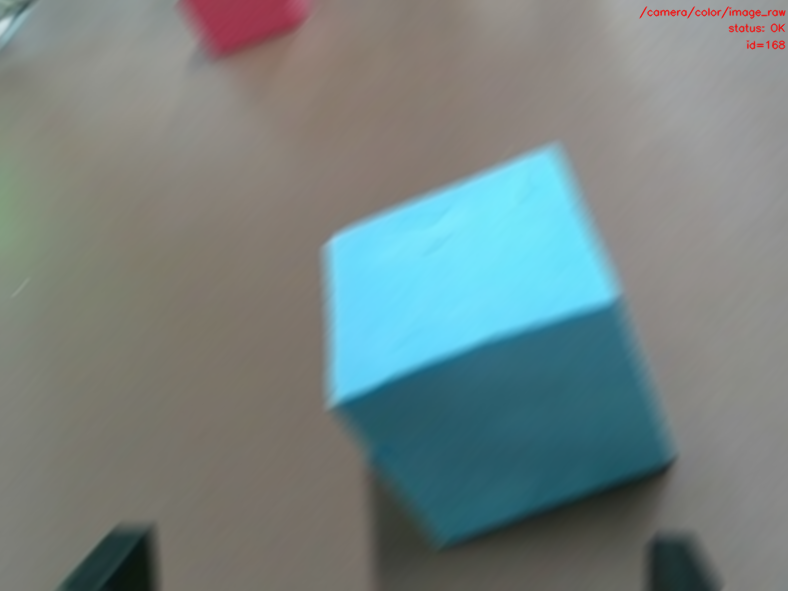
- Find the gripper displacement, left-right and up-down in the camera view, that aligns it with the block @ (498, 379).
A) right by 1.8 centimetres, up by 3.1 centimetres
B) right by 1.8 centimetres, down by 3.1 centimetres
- A) right by 1.8 centimetres, up by 3.1 centimetres
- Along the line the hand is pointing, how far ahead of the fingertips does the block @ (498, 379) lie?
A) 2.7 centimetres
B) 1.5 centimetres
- B) 1.5 centimetres
